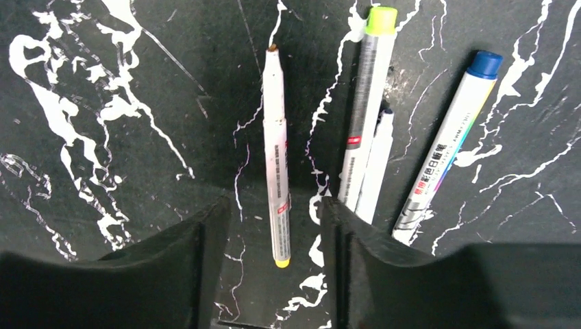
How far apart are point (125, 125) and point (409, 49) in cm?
12.9

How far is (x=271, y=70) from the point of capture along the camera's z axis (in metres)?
0.116

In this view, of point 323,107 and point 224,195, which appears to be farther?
point 224,195

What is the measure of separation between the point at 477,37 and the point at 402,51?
0.088ft

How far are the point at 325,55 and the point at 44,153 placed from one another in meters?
0.151

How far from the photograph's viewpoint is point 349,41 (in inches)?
4.40

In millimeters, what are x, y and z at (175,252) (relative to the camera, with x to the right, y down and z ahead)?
(-32, 23, 81)

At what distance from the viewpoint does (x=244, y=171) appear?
153 mm

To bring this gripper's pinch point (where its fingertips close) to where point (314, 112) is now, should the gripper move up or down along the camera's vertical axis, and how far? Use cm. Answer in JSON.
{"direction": "up", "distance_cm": 4.1}

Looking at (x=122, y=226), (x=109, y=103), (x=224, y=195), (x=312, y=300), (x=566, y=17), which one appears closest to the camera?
(x=566, y=17)

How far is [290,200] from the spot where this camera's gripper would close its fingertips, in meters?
0.015

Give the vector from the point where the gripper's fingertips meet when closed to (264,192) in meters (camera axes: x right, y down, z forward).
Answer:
(-0.006, -0.004, 0.011)

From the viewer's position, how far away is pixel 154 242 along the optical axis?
86mm

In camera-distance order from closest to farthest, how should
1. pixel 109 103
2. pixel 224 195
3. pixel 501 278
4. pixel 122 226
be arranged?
pixel 501 278 < pixel 109 103 < pixel 224 195 < pixel 122 226

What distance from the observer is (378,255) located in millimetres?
73

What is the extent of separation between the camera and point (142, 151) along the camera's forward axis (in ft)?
0.488

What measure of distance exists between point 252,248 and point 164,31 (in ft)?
0.432

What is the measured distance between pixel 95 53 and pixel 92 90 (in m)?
0.018

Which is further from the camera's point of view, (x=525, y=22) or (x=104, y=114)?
(x=104, y=114)

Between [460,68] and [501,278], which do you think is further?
[460,68]

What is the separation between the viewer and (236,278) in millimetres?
212

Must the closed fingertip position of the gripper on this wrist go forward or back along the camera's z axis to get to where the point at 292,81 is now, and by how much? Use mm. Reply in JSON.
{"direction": "back", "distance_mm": 27}

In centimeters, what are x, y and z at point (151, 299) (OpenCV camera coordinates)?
(-3.1, 3.0, 6.6)

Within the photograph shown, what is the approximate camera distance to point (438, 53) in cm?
11.2

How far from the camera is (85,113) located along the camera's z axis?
0.450ft

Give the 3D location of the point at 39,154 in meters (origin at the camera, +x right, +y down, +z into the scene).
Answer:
(-0.132, -0.007, 0.154)

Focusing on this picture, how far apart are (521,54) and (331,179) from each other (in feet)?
0.301
